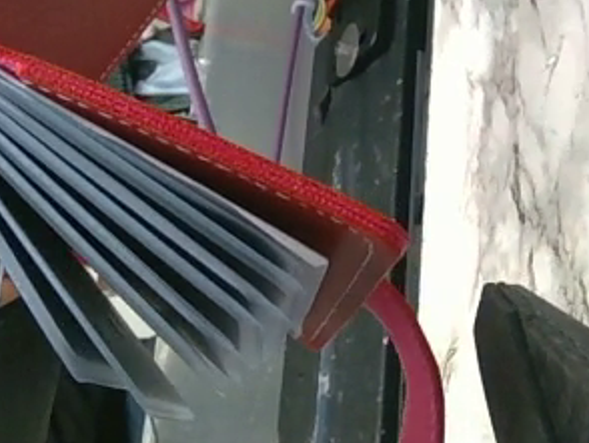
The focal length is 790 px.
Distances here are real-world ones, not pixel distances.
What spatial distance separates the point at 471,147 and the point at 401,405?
0.117 meters

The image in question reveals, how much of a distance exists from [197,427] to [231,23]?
417 mm

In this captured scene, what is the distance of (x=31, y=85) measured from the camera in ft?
0.339

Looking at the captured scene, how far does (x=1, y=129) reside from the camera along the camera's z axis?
10.5 centimetres

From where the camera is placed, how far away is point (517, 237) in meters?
0.259

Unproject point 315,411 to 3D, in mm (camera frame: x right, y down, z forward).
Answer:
(11, 95, 397)

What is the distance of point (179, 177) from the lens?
0.103m

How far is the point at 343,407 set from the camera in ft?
1.226

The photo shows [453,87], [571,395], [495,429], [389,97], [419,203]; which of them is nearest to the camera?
[571,395]

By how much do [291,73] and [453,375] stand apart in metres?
0.315

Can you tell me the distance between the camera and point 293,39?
55.4 centimetres

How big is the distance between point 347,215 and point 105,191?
0.107 ft

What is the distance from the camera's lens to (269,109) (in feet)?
1.956

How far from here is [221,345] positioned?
0.108 meters

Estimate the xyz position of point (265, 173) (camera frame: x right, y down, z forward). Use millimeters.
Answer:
(-4, -6, 102)

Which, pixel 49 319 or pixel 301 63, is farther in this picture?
pixel 301 63

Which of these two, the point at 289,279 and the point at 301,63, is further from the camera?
the point at 301,63

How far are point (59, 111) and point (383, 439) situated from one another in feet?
0.867

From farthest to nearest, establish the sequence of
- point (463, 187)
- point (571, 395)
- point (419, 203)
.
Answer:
point (419, 203), point (463, 187), point (571, 395)

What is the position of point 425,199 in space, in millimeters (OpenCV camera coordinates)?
(55, -9, 329)

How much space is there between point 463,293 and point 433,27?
13.1 centimetres

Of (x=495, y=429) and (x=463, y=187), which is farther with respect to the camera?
(x=463, y=187)

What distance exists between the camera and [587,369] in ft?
0.317
